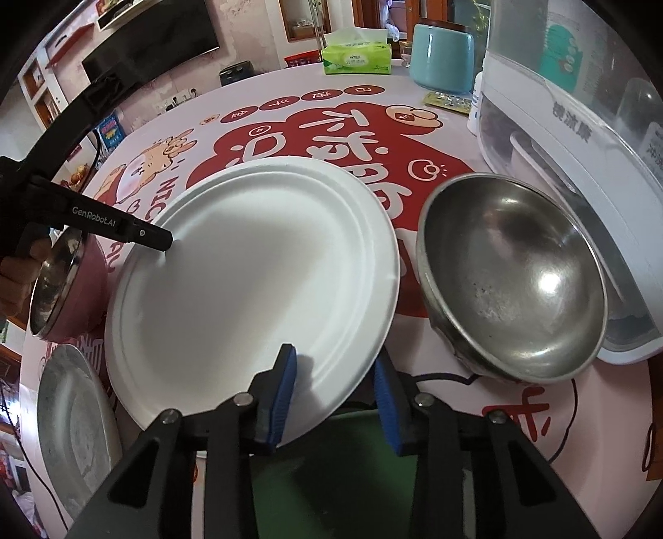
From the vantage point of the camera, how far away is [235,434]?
0.196 ft

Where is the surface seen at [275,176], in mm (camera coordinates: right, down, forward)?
(-43, -83, 177)

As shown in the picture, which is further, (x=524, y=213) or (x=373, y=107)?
(x=373, y=107)

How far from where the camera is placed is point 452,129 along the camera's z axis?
9.32 inches

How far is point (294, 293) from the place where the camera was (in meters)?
0.148

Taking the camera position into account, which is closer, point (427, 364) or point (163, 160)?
point (427, 364)

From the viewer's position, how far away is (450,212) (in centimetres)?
11.0

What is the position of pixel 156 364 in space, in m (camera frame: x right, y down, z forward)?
(-0.119, 0.054, 0.135)

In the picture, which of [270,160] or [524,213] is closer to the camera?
[524,213]

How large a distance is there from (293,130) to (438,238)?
0.244m

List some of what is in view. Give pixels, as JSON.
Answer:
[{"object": "pink-walled steel bowl", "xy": [62, 286]}, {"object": "white appliance", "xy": [580, 137]}, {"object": "teal jar", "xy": [441, 56]}, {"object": "tissue box", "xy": [356, 56]}, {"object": "grey metal plate", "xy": [75, 419]}]

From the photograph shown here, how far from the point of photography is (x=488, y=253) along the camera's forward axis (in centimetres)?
11.0

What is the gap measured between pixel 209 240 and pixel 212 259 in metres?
0.019

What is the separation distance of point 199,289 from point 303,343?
0.089 metres

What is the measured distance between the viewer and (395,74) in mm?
363

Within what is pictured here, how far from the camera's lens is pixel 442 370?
12.4cm

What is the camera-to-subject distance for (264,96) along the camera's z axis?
35.4 centimetres

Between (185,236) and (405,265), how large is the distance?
174mm
